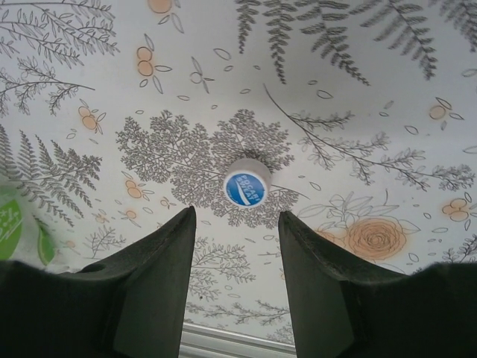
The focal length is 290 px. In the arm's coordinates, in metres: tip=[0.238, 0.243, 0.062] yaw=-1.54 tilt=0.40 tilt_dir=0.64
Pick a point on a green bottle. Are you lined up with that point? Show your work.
Green bottle: at (10, 224)
Spot straight below the gripper: (251, 178)
Gap right in the picture ≈ -0.193 m
Gap up in the picture ≈ -0.060 m
Picture right, in the arm's axes = (cos(yaw), sin(yaw)) = (cos(-1.54), sin(-1.54)) = (0.031, -1.000)
Picture up, in the arm's axes = (-sin(yaw), cos(yaw)) = (1.000, 0.031)
Move = gap right × picture right + gap up × picture up = -0.193 × (0.031, -1.000) + (-0.060) × (1.000, 0.031) = (-0.066, 0.191) m
New position = tip + move = (0.238, 0.243) + (-0.066, 0.191) = (0.172, 0.434) m
Distance to move = √((-0.066)² + 0.191²) = 0.202 m
Lined up (within 0.02 m)? 0.202 ≥ 0.02, so no
